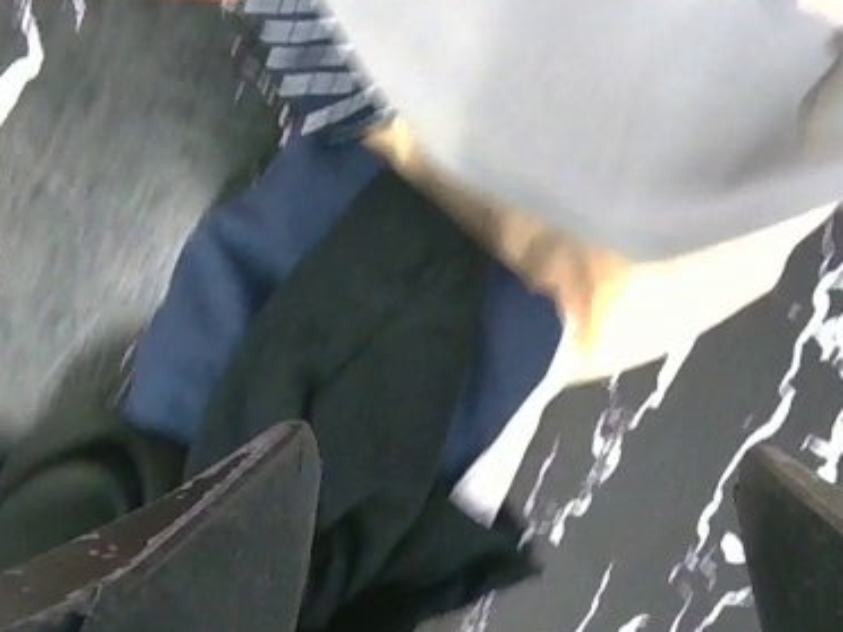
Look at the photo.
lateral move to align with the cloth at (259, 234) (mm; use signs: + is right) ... -62
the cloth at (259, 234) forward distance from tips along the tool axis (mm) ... 76
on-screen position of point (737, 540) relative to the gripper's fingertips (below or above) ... below
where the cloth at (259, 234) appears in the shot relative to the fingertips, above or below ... above
